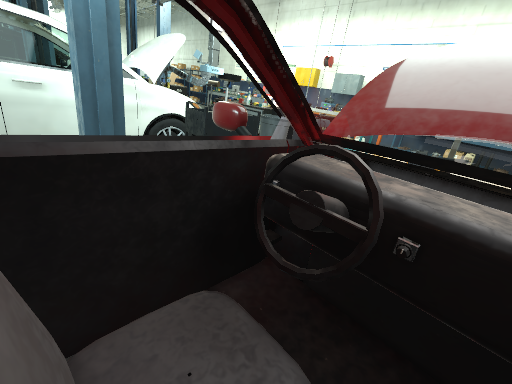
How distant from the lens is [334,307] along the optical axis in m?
1.165

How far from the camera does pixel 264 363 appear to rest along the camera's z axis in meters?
0.617

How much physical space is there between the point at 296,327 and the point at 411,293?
0.527m

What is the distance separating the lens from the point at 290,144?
120.7 cm

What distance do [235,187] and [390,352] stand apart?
906 mm

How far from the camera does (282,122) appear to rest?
4.187 metres

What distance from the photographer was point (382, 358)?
3.146ft

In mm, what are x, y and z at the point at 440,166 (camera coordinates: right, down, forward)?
(750, -104, 1015)

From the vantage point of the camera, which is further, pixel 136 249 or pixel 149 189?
pixel 136 249

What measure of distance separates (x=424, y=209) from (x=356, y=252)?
24.0 centimetres

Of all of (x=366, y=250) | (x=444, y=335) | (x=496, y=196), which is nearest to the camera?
(x=366, y=250)

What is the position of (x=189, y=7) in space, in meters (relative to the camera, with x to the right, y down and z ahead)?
(-0.150, -0.416, 0.563)

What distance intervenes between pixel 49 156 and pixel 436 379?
1413 millimetres

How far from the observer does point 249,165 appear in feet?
3.510

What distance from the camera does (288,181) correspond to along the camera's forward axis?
2.995ft

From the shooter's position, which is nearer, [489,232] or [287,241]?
[489,232]

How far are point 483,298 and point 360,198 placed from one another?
34.7 centimetres

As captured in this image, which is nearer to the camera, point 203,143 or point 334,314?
point 203,143

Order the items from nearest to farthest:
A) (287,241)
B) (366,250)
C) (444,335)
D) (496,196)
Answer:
(366,250) → (444,335) → (496,196) → (287,241)

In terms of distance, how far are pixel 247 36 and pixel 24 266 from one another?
85.1 cm

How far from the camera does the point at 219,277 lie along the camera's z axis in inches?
47.19

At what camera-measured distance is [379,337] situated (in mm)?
1042

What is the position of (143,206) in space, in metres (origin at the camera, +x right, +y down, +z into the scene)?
(-0.367, 0.047, 0.815)
